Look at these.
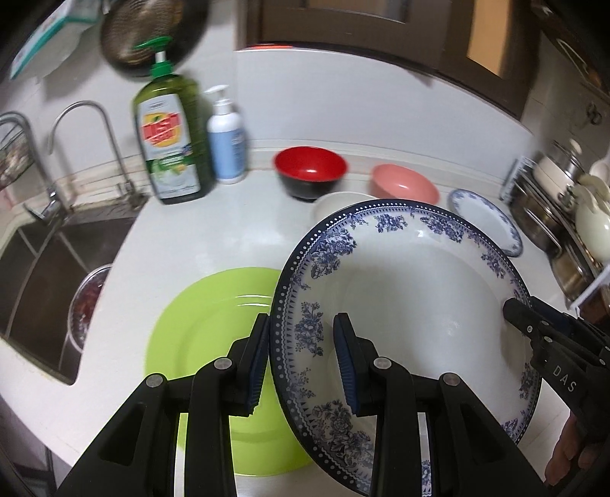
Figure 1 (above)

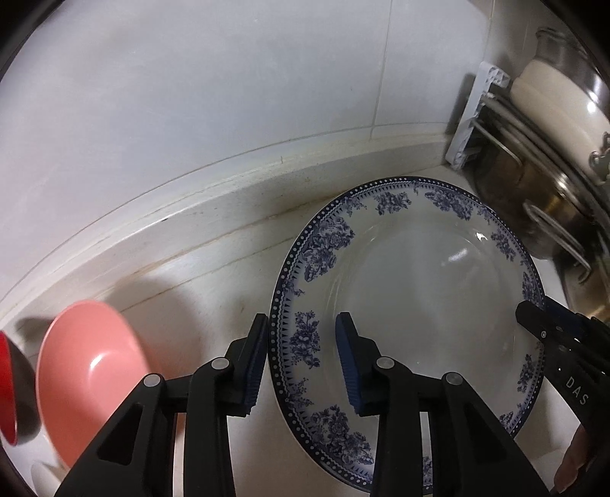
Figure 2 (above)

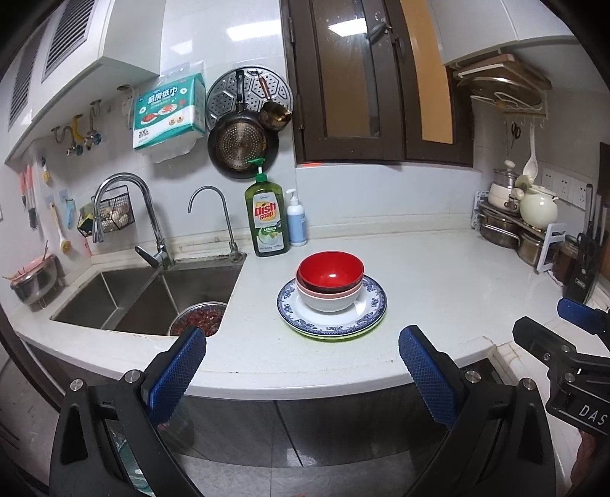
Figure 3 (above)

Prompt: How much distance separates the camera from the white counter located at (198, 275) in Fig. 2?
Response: 17.1 centimetres

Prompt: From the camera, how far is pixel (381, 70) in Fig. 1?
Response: 29.1 centimetres

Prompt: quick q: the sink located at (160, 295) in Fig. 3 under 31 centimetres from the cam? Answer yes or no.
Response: no

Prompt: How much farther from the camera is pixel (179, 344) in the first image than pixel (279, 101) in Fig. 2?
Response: 6.8 centimetres

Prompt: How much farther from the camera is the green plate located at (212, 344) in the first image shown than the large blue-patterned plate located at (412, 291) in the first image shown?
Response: 5.5 centimetres

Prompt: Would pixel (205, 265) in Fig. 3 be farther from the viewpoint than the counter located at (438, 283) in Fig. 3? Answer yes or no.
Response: yes

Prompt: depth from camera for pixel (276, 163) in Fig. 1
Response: 34.2 centimetres

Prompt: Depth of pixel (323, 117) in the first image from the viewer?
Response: 36.9 centimetres

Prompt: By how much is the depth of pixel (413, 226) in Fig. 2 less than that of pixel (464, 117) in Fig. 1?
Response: 18.4 centimetres

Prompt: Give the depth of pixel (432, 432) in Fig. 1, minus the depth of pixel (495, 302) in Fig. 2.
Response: -7.8 centimetres

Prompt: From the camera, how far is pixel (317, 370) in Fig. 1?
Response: 10.4 centimetres

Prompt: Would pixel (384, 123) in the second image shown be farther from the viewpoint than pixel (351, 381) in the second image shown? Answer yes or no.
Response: yes

